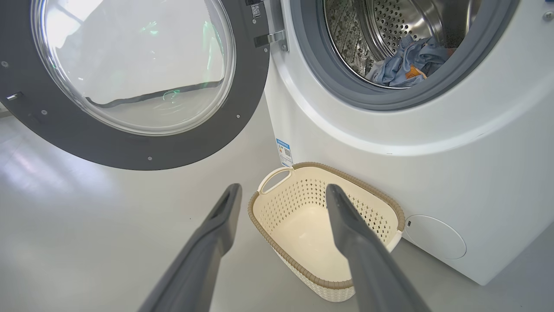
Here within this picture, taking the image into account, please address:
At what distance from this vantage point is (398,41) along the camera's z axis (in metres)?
0.557

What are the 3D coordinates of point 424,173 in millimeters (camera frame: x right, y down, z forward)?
(233, 28, 333)

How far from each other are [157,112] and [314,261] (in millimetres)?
435

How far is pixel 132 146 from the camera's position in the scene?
1.246 ft

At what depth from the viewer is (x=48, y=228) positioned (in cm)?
67.4

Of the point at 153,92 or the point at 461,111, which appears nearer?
the point at 461,111

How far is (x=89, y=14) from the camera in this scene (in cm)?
28.3

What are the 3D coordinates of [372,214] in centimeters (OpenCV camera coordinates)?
(19.6, 12.3, 44.2)

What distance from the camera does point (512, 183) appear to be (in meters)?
0.248

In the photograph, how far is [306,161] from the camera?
58.0 centimetres

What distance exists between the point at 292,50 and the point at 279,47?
35mm

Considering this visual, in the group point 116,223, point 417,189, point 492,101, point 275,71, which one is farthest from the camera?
point 116,223

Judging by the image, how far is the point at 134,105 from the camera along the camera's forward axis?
354mm

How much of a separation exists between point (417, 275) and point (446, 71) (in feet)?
1.212

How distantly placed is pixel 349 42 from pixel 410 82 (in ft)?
0.799

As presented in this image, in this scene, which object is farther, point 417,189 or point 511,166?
point 417,189

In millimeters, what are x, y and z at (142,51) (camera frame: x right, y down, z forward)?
(-221, -170, 334)

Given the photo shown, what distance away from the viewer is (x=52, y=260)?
57.0 cm

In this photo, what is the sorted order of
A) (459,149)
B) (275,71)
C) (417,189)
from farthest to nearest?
1. (275,71)
2. (417,189)
3. (459,149)

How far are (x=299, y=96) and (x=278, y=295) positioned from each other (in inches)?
16.59

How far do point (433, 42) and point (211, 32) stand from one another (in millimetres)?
418

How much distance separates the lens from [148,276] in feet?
1.617

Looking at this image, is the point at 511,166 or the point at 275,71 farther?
the point at 275,71
